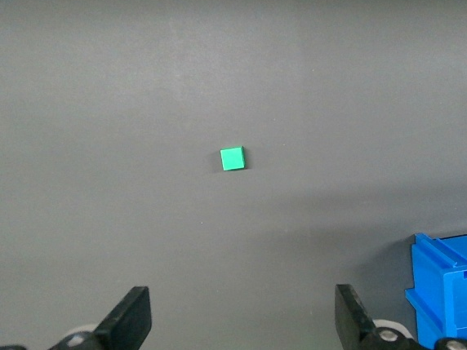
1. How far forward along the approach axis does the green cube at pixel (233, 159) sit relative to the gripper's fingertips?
0.381 m
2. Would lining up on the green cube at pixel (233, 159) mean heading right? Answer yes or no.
no
